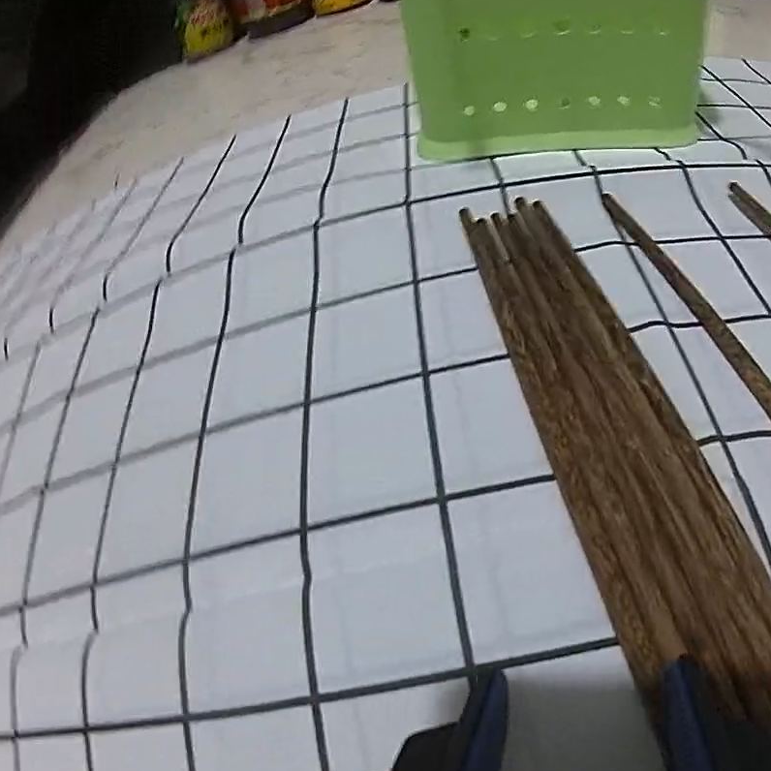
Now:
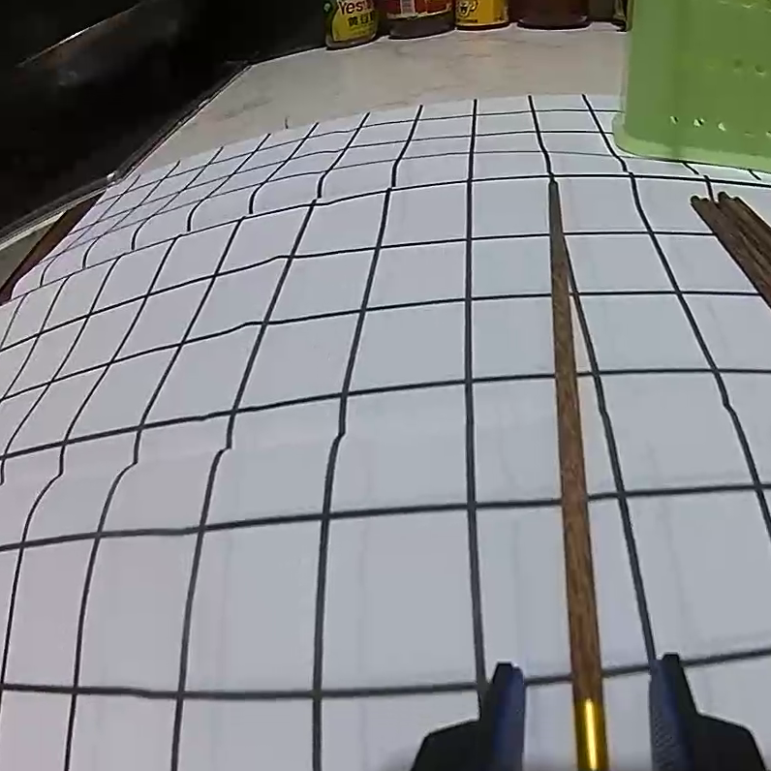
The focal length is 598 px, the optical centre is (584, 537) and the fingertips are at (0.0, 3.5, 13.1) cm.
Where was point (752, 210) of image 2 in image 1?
[550, 218]
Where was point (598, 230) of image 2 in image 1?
[352, 295]
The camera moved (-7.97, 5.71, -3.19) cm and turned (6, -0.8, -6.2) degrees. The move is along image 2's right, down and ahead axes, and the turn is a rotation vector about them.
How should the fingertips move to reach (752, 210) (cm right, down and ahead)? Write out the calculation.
Match in image 1: (550, 218)
Lens distortion: too large to triangulate
Depth ≈ 25.0 cm
Right of the camera ≈ 8.1 cm
Down from the camera ≈ -15.9 cm
From the fingertips = (right, down, depth) - fingertips = (8.1, -15.9, 25.0) - (0.0, 3.5, 13.1) = (8.1, -19.4, 11.9) cm
Between the fingers? no
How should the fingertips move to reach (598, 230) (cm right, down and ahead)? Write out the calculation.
Match in image 1: (352, 295)
Lens distortion: too large to triangulate
Depth ≈ 23.6 cm
Right of the camera ≈ 0.6 cm
Down from the camera ≈ -13.4 cm
From the fingertips = (right, down, depth) - fingertips = (0.6, -13.4, 23.6) - (0.0, 3.5, 13.1) = (0.6, -16.9, 10.5) cm
Between the fingers? no
